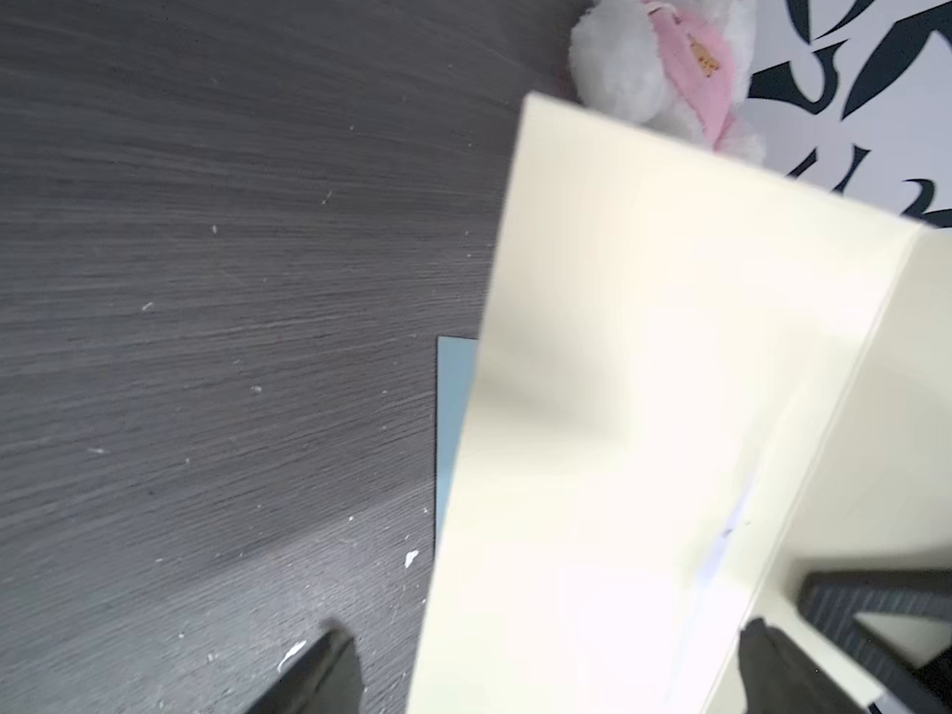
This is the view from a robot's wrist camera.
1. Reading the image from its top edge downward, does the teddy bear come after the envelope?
no
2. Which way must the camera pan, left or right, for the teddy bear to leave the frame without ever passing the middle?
left
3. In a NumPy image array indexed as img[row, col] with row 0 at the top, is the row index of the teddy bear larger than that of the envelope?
no
